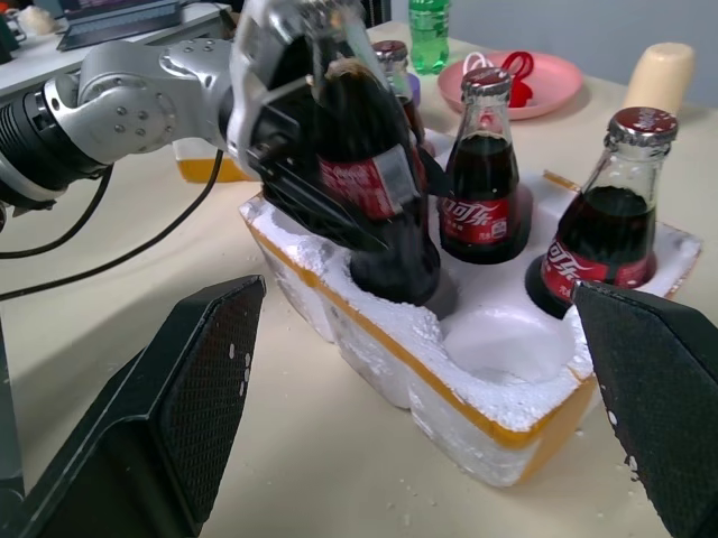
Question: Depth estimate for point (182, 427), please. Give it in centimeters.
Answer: 6.2 cm

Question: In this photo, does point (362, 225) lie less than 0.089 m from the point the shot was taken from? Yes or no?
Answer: no

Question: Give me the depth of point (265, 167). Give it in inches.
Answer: 9.1 in

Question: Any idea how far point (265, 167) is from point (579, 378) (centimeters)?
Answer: 18.4 cm

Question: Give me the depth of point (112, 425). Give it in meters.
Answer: 0.055 m

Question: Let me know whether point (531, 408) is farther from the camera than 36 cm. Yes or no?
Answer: no

